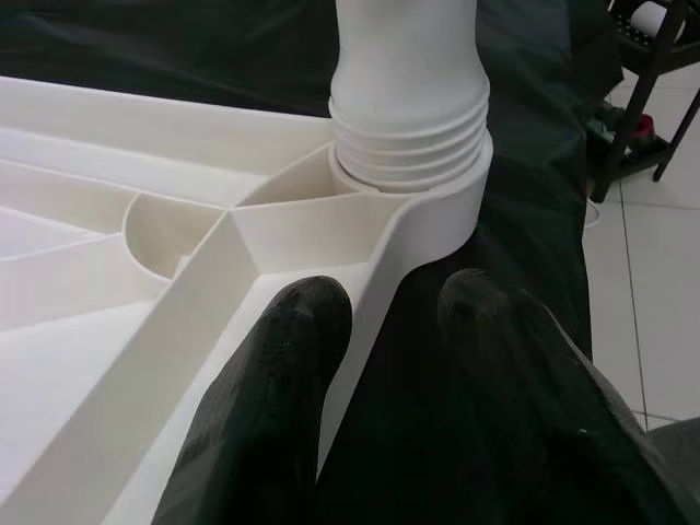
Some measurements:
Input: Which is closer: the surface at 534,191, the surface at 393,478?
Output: the surface at 393,478
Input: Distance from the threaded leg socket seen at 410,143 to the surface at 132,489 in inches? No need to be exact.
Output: approx. 5 in
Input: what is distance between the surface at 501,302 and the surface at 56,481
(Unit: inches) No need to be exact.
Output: approx. 5 in
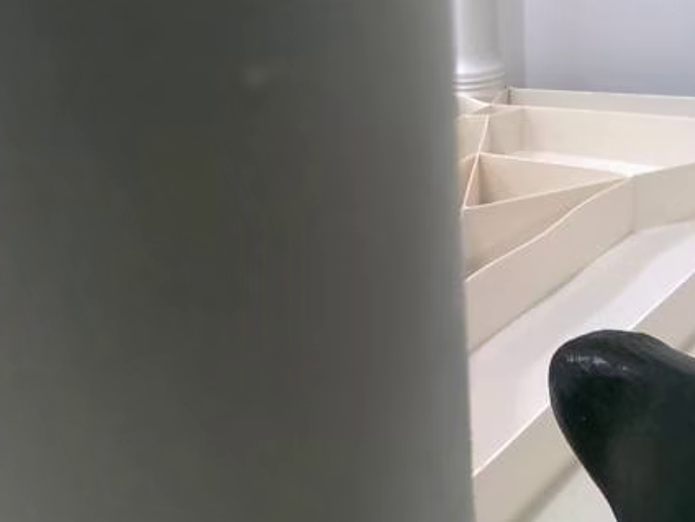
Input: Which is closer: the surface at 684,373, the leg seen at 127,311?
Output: the leg seen at 127,311
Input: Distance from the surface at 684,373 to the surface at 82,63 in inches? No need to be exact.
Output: approx. 3 in
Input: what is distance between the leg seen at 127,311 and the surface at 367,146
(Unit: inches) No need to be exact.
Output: approx. 1 in
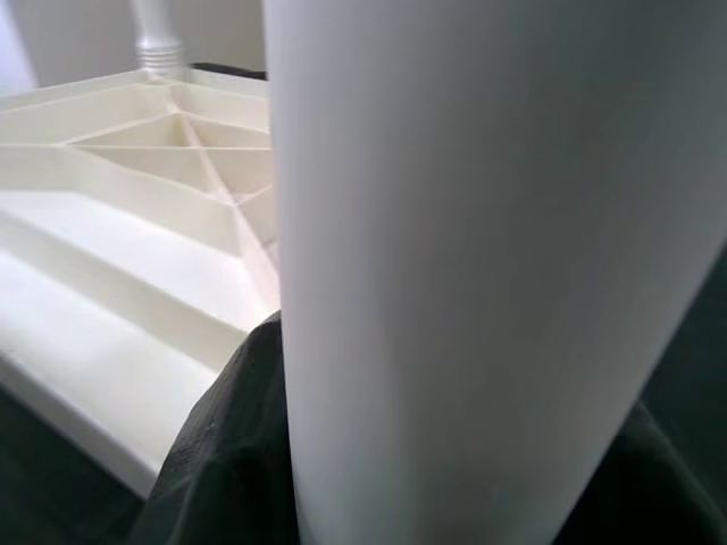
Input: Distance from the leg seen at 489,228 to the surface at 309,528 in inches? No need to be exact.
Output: approx. 2 in
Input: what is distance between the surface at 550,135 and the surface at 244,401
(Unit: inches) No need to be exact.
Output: approx. 2 in
